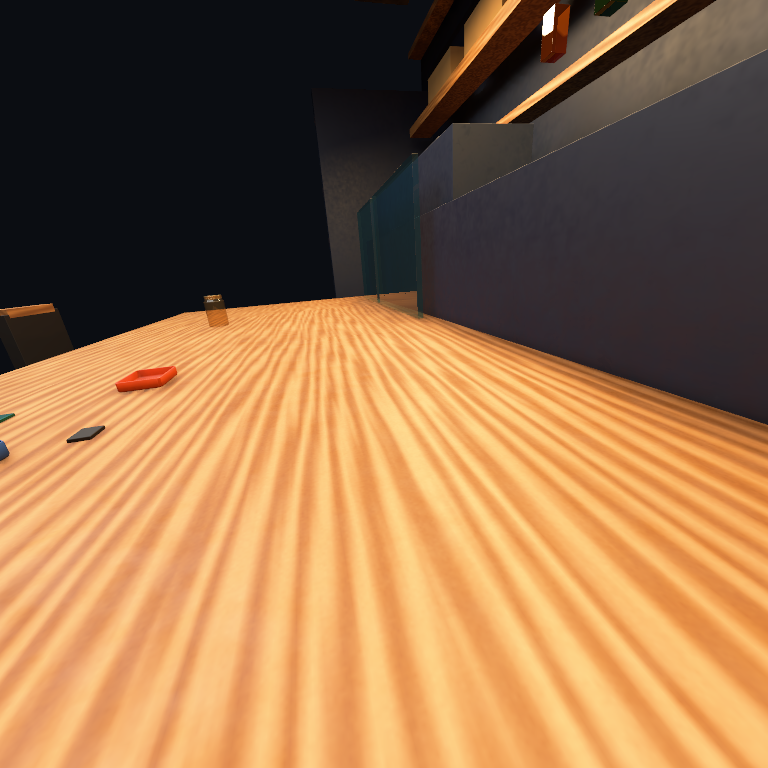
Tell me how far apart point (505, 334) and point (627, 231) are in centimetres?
48.6

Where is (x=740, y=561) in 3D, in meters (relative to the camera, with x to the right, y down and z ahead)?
(0.311, 0.155, 0.286)

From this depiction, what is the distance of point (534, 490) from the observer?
392mm

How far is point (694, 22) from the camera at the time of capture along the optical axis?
5.594 ft

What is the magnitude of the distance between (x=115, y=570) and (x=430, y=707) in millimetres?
320

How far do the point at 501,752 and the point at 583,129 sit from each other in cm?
335.9

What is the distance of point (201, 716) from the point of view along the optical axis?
8.35 inches

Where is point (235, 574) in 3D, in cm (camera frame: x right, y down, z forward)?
(-14.1, 18.1, 31.2)

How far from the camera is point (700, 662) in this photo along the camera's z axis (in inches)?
8.65

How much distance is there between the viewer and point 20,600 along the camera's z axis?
303 millimetres

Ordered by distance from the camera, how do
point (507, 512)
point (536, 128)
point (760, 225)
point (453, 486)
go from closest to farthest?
point (507, 512) < point (453, 486) < point (760, 225) < point (536, 128)

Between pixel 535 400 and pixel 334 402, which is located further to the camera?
pixel 334 402

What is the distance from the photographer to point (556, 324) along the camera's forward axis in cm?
87.9

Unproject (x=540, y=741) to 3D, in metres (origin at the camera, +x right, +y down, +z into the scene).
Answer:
(0.090, 0.207, 0.190)

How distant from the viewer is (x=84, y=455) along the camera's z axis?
55.9cm

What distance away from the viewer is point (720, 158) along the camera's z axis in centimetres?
49.9

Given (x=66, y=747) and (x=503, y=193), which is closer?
(x=66, y=747)

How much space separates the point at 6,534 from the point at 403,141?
5.77m

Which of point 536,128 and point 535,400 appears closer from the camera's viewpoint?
point 535,400

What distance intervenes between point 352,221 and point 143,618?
5353 millimetres

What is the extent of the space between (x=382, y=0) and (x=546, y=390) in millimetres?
3466

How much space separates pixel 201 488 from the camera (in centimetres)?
44.5

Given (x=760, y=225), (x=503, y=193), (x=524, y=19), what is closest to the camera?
(x=760, y=225)
